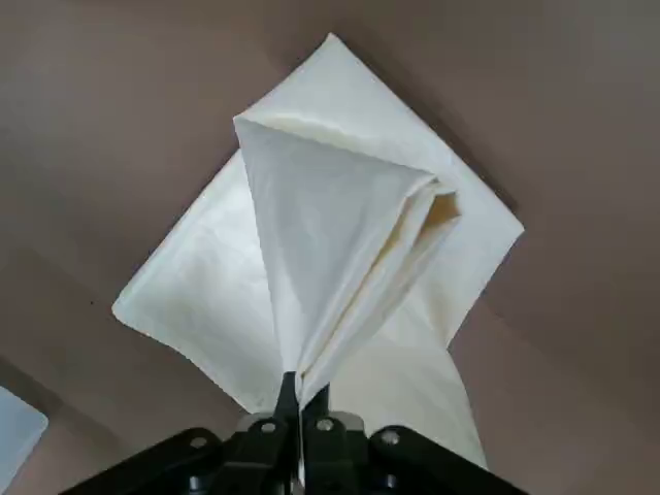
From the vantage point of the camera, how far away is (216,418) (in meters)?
0.48

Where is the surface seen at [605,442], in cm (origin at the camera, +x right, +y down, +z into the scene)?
(30.9, 21.8, 44.6)

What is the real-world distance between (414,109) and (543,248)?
188mm

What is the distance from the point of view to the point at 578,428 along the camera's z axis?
0.44m

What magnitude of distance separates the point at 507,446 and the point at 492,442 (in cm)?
1.8

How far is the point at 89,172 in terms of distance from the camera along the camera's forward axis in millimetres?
416

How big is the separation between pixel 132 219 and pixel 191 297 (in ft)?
0.34

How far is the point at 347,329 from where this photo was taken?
0.433 feet

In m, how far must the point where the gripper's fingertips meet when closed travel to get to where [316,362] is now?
0.03

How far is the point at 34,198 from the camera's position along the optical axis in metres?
0.43

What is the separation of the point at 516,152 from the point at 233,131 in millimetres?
272

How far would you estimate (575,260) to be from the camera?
39.6 cm

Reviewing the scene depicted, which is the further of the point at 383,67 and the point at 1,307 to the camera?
the point at 1,307

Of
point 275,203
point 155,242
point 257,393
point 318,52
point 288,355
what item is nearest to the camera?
point 288,355

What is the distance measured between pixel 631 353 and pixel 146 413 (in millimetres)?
557

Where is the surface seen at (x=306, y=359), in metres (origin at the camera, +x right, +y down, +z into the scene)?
(-0.008, 0.036, 0.130)

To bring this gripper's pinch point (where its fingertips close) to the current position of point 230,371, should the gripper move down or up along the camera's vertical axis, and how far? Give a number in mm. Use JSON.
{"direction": "down", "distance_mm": 85}

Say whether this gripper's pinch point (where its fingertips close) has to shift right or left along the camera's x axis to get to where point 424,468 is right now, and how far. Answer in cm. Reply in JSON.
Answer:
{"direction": "right", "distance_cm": 3.0}

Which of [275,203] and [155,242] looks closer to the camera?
[275,203]

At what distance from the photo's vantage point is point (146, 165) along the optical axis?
0.41 meters

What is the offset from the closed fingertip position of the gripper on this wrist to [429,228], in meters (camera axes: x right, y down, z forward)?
(0.053, -0.064, 0.027)

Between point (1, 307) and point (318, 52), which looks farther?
point (1, 307)

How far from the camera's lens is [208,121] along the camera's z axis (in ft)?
1.28

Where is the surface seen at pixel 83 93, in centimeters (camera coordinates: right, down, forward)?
(-24.8, -15.6, 39.5)

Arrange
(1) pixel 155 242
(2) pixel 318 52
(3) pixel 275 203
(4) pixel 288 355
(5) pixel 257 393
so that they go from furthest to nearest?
(5) pixel 257 393 → (1) pixel 155 242 → (2) pixel 318 52 → (3) pixel 275 203 → (4) pixel 288 355

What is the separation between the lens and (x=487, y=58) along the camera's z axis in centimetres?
35.6

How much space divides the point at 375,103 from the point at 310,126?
2.35 inches
